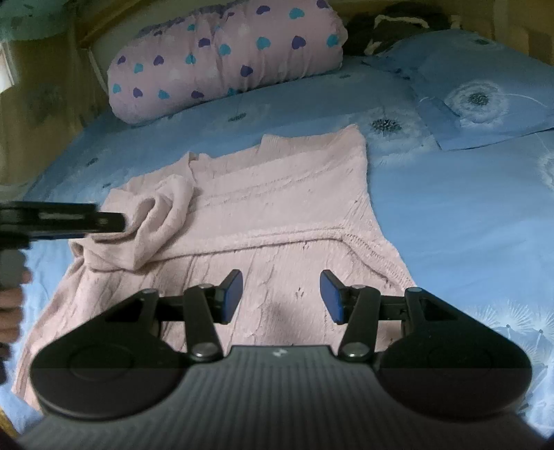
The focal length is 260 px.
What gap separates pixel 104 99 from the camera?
126.5 centimetres

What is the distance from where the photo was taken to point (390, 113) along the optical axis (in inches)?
15.76

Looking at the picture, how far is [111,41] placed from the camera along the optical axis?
1035 millimetres

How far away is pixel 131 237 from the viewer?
0.278 m

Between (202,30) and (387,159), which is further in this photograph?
(202,30)

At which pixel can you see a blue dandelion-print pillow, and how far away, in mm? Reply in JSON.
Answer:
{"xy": [485, 90], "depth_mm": 284}

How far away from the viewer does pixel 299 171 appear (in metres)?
0.304

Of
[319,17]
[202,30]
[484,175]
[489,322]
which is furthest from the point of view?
[202,30]

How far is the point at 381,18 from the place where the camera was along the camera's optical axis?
0.791 meters

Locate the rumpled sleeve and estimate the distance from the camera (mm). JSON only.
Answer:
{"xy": [156, 225], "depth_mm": 271}

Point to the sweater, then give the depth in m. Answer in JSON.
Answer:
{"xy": [277, 194], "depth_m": 0.284}

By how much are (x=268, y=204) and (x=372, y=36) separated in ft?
3.210

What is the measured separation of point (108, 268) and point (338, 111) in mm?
469

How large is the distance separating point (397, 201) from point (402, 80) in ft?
1.657

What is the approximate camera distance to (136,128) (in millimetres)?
869

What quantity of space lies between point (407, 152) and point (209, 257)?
0.902ft

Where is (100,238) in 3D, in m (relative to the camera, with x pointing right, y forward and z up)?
(-0.238, 0.278, -0.031)

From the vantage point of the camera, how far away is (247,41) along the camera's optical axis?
629 millimetres

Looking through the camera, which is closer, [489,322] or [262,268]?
[489,322]

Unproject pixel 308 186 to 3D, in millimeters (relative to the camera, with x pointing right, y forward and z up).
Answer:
(30, 278, 31)
